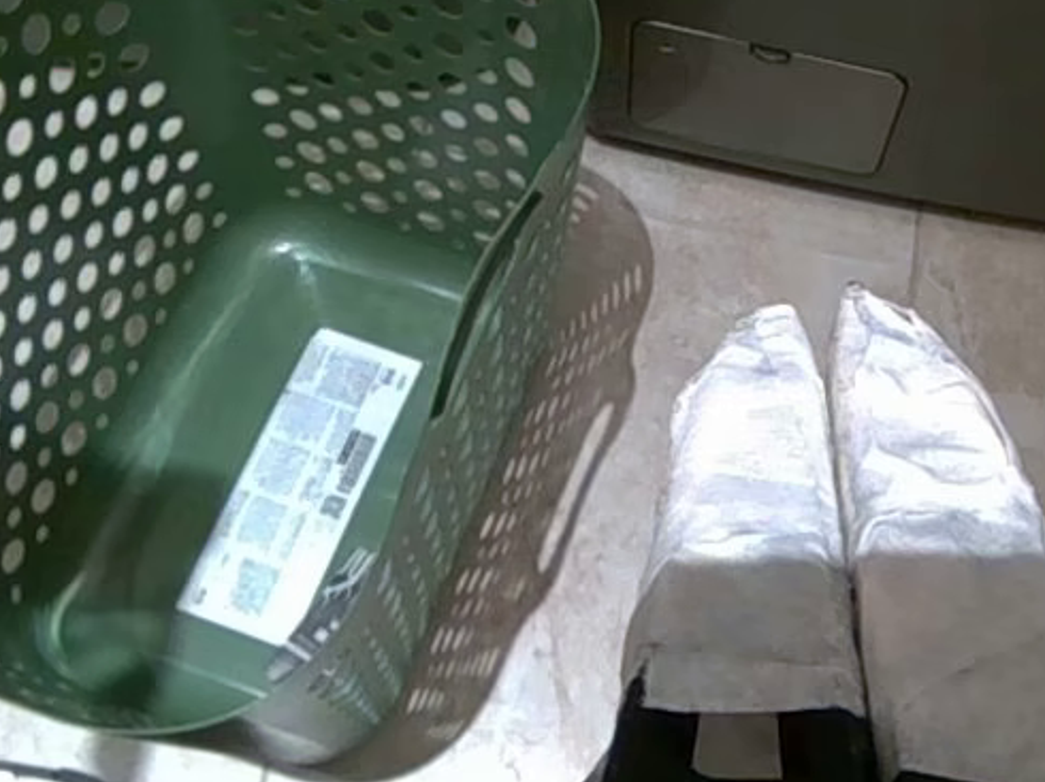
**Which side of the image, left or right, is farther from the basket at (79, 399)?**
right

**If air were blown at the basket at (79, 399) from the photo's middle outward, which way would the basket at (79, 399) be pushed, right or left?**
left

